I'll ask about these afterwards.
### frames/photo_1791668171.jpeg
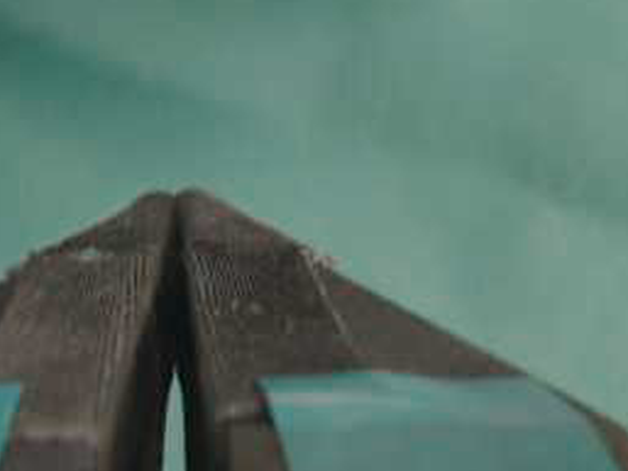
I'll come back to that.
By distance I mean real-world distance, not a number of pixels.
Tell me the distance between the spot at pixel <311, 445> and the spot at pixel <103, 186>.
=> The actual distance between the spot at pixel <311, 445> and the spot at pixel <103, 186> is close to 28.1cm.
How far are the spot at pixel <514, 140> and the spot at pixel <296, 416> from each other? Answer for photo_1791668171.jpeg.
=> The distance separating the spot at pixel <514, 140> and the spot at pixel <296, 416> is roughly 29.2cm.
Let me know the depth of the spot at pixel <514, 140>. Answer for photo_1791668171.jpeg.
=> The depth of the spot at pixel <514, 140> is 37.3cm.
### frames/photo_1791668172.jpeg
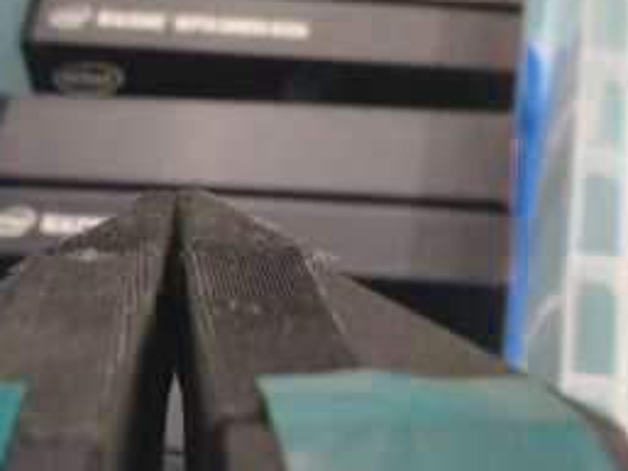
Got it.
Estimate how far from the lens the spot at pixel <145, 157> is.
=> The depth of the spot at pixel <145, 157> is 42.8cm.
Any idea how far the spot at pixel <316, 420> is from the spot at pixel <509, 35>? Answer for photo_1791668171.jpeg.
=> The vector from the spot at pixel <316, 420> to the spot at pixel <509, 35> has a length of 29.9cm.
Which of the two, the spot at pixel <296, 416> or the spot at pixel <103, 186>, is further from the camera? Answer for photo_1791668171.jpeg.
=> Of the spot at pixel <296, 416> and the spot at pixel <103, 186>, the camera is farther from the spot at pixel <103, 186>.
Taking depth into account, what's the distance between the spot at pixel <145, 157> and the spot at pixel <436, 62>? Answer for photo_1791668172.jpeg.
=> As the crow flies, the spot at pixel <145, 157> to the spot at pixel <436, 62> is 8.8cm.
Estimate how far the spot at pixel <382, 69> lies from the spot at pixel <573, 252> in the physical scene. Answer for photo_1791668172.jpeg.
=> The spot at pixel <573, 252> and the spot at pixel <382, 69> are 12.1cm apart.
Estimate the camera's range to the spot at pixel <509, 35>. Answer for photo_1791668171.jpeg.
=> Looking through the camera, the spot at pixel <509, 35> is about 37.6cm away.
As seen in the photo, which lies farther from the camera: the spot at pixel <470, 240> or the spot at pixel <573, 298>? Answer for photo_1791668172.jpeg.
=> Checking the spot at pixel <470, 240> against the spot at pixel <573, 298>, the farther from the camera turns out to be the spot at pixel <470, 240>.
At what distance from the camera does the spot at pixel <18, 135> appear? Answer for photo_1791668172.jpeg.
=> Seen from the camera, the spot at pixel <18, 135> lies at a depth of 43.2cm.
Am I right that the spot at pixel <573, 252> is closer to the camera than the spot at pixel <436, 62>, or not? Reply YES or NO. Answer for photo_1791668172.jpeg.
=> YES
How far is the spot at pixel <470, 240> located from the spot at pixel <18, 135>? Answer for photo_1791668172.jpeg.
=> The estimated distance from the spot at pixel <18, 135> to the spot at pixel <470, 240> is 12.9cm.
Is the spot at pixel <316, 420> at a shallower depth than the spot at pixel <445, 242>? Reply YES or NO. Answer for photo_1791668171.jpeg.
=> YES
